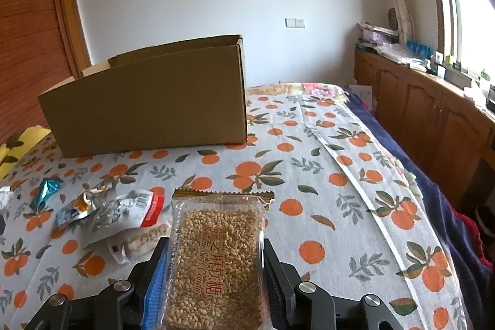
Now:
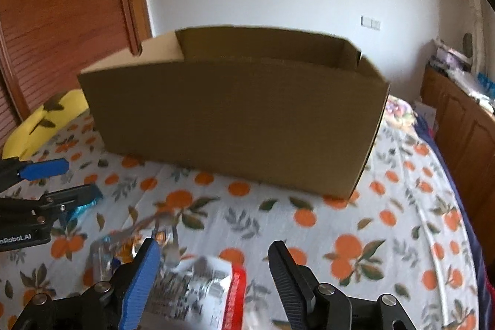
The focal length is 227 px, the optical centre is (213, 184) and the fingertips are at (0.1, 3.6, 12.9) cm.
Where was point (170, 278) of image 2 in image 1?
[109, 203]
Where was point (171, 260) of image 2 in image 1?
[110, 197]
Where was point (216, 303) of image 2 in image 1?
[140, 209]
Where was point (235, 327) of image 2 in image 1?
[153, 219]
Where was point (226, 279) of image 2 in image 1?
[148, 198]
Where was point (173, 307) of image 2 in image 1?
[110, 217]
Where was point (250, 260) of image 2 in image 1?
[168, 190]
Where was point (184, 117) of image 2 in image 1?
[115, 110]
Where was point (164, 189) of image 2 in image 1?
[108, 167]
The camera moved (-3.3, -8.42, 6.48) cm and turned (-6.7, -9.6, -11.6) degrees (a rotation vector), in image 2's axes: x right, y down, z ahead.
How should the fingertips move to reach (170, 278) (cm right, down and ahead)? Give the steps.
Match in image 1: (109, 203)
Lens distortion: small
Without the rotation = (109, 203) rotated by (6.7, 9.6, 11.6) degrees = (153, 160)
Disparity in y = 160 − 278 = -118 px
Pixels from centre = 160 − 184 = -24 px
Depth = (focal length × move down − pixels from centre × move ahead) / disparity = (227 × (-8.42) − (-24) × 6.48) / (-118) = (-1911.34 − (-155.52)) / (-118) = -1755.82 / (-118) = 14.9 cm
Right of the camera ≈ -3.0 cm
Down from the camera ≈ 6.6 cm
From the fingertips = (right, down, depth) − fingertips = (-3.0, 6.6, 14.9) − (0.1, 3.6, 12.9) = (-3.1, 3.0, 2.0) cm
Between the fingers? no
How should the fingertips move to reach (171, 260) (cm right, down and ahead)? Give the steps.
Match in image 1: (110, 197)
Lens distortion: small
Without the rotation = (110, 197) rotated by (6.7, 9.6, 11.6) degrees = (155, 154)
Disparity in y = 154 − 260 = -106 px
Pixels from centre = 154 − 184 = -30 px
Depth = (focal length × move down − pixels from centre × move ahead) / disparity = (227 × (-8.42) − (-30) × 6.48) / (-106) = (-1911.34 − (-194.4)) / (-106) = -1716.94 / (-106) = 16.2 cm
Right of the camera ≈ -3.2 cm
Down from the camera ≈ 5.7 cm
From the fingertips = (right, down, depth) − fingertips = (-3.2, 5.7, 16.2) − (0.1, 3.6, 12.9) = (-3.3, 2.1, 3.3) cm
Between the fingers? no
